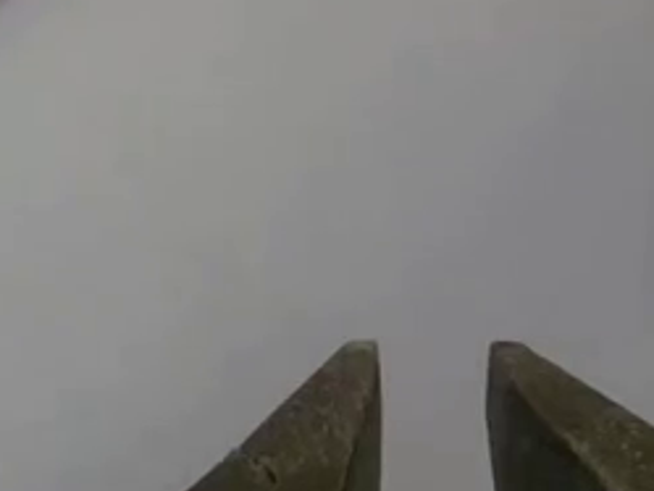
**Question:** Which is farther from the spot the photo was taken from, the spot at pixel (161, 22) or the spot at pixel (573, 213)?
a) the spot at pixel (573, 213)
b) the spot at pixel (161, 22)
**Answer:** b)

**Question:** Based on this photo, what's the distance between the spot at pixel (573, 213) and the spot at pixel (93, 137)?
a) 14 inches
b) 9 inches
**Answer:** b)

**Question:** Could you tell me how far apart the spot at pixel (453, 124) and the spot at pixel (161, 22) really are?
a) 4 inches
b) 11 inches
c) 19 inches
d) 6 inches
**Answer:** d)

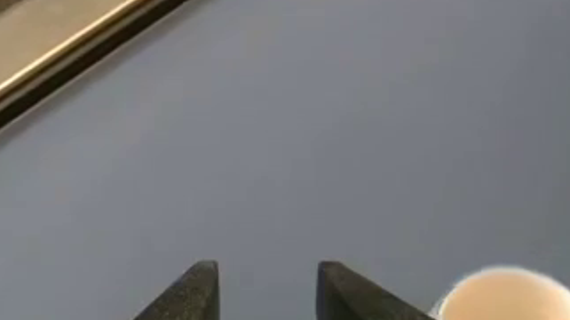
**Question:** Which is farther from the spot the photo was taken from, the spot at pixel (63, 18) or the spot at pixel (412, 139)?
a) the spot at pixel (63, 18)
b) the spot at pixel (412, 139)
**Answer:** a)

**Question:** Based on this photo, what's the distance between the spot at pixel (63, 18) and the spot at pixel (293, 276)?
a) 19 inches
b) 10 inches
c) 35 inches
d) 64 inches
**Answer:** d)

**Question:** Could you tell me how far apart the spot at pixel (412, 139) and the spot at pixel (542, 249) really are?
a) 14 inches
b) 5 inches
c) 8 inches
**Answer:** b)

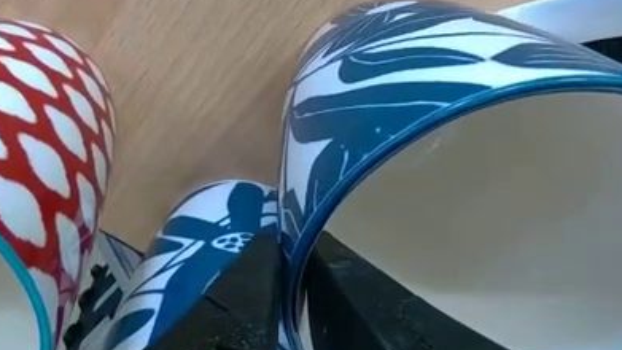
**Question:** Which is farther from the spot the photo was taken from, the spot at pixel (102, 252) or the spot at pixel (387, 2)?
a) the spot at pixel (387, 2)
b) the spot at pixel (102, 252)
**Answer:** b)

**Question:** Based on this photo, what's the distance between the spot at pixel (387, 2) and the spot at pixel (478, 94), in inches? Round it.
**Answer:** 3 inches

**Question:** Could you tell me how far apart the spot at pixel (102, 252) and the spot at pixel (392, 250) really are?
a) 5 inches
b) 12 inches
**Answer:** a)

